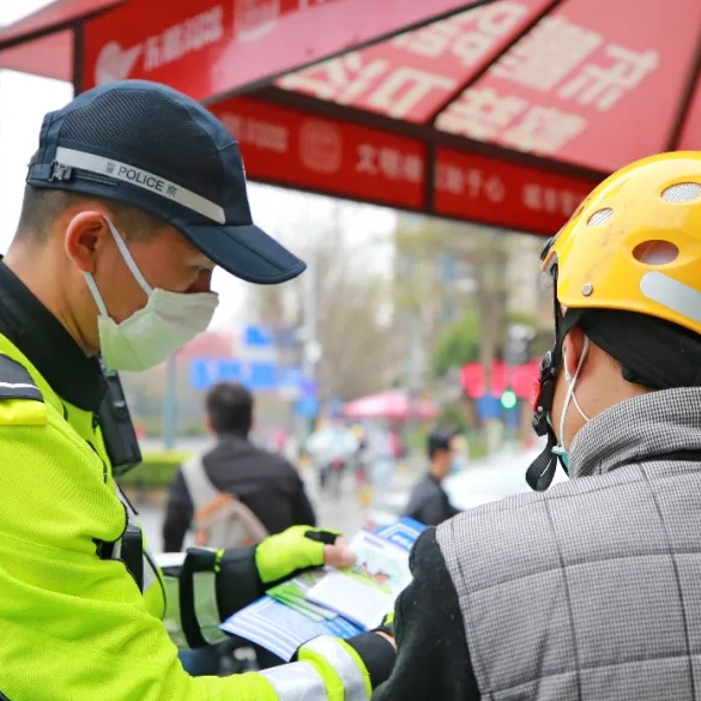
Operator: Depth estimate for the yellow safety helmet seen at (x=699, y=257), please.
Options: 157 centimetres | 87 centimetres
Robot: 157 centimetres
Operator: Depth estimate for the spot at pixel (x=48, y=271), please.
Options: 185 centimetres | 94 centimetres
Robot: 185 centimetres
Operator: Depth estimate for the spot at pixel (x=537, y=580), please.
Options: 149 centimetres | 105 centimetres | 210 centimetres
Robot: 149 centimetres
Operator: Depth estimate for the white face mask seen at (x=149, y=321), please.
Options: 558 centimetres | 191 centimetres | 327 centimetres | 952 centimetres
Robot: 191 centimetres
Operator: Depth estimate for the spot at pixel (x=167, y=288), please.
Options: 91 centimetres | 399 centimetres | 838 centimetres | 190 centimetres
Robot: 190 centimetres
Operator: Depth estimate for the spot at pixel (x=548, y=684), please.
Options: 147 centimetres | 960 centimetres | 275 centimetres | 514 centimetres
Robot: 147 centimetres
